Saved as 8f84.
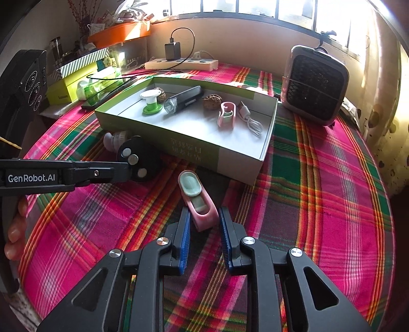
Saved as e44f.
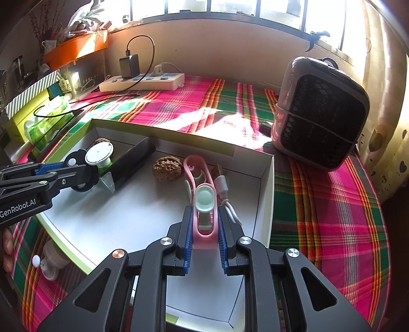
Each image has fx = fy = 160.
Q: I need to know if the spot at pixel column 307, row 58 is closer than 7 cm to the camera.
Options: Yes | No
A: No
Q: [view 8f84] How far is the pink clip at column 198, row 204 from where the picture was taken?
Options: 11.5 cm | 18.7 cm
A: 11.5 cm
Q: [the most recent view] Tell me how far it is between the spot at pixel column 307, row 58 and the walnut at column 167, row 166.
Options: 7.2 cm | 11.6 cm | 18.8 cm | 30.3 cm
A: 18.8 cm
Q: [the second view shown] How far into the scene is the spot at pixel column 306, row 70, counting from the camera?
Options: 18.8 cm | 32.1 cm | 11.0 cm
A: 11.0 cm
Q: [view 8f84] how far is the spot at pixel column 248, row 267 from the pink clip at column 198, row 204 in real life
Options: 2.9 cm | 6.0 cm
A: 6.0 cm
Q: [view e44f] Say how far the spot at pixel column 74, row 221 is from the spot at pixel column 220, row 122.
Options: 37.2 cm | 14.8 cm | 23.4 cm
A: 23.4 cm
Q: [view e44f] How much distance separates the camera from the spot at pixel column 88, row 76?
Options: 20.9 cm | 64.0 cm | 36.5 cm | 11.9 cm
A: 36.5 cm
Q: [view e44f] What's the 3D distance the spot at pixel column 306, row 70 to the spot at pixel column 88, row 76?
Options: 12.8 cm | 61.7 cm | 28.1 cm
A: 61.7 cm
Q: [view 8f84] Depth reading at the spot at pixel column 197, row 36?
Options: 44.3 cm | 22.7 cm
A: 44.3 cm
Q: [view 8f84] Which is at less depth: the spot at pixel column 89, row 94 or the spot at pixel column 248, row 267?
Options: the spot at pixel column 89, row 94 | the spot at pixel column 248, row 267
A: the spot at pixel column 248, row 267
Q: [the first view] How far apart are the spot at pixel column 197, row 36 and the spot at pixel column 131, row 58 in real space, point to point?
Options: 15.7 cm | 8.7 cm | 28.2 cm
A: 28.2 cm
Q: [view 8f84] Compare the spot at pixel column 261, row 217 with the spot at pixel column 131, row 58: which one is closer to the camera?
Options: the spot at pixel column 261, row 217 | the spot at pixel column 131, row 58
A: the spot at pixel column 261, row 217
